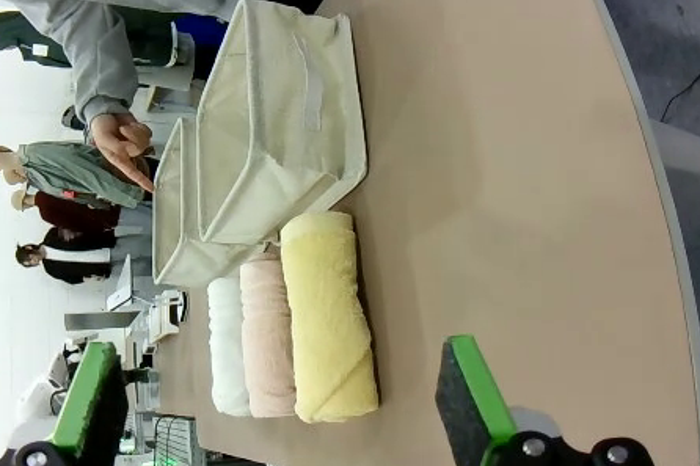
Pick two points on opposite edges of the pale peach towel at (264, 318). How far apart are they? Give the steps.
Physical span ≈ 20.6 cm
Endpoints: (261, 256), (271, 416)
Span in pixels = √((271 - 261)² + (416 - 256)²) = 160 px
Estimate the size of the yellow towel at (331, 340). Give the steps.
Physical span ≈ 20.7 cm
Endpoints: (320, 214), (338, 419)
Span in pixels = √((338 - 320)² + (419 - 214)²) = 206 px
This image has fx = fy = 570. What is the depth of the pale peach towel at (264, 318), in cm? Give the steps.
Distance from the camera = focal length · physical span / span in pixels = 570 · 20.6 / 160 = 73.4 cm
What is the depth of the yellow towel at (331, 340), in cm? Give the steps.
Distance from the camera = focal length · physical span / span in pixels = 570 · 20.7 / 206 = 57.3 cm
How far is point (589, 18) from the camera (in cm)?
32.7
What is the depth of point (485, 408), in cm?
10.1
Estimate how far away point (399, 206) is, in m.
0.536
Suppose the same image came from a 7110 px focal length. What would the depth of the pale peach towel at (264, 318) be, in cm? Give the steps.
Distance from the camera = focal length · physical span / span in pixels = 7110 · 20.6 / 160 = 915.4 cm
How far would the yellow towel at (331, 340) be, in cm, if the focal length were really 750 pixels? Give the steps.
Distance from the camera = focal length · physical span / span in pixels = 750 · 20.7 / 206 = 75.4 cm
